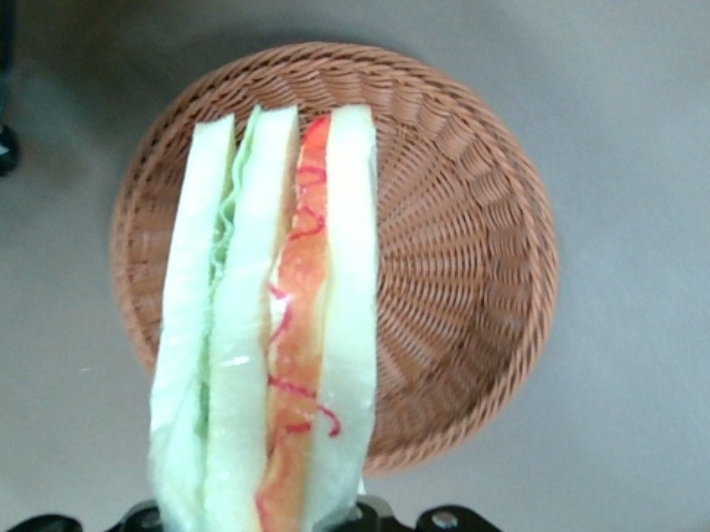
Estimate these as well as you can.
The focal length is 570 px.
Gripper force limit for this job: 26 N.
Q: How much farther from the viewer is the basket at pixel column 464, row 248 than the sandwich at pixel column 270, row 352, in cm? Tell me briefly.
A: Around 29.3 centimeters deeper.
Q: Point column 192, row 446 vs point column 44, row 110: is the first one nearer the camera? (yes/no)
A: Yes.
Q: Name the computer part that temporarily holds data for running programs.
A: RAM (memory)
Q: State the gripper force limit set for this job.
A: The gripper force limit is 26 N.
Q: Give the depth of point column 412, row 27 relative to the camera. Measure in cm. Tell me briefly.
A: It's about 37.5 centimeters away.
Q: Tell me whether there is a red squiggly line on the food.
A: Yes, there is.
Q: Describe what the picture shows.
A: A sandwich-like food item with pale bread, a green frilly layer and an orange-red filling is held over a round brown woven basket on a grey surface.
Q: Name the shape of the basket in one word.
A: Round
